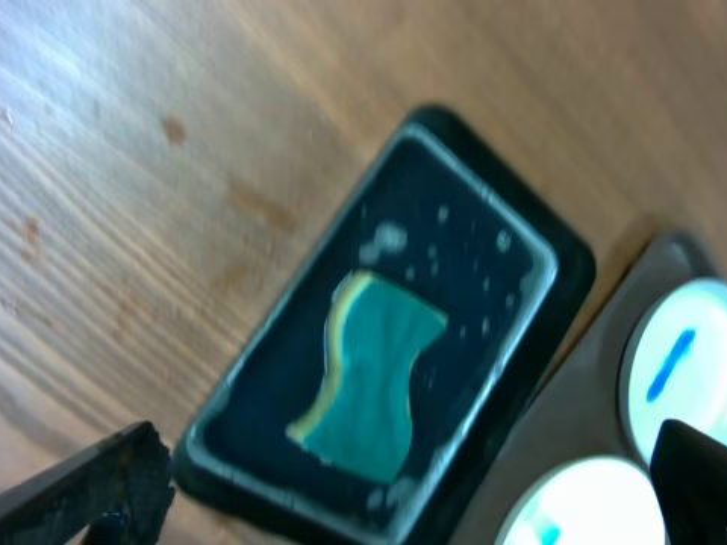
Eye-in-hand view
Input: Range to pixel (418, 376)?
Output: Around 34.3 cm
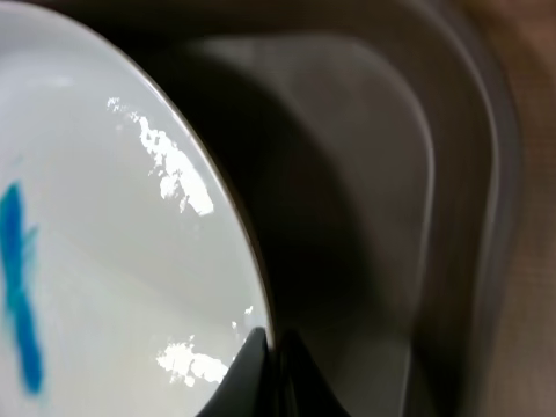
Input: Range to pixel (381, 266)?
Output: Around 9.8 cm
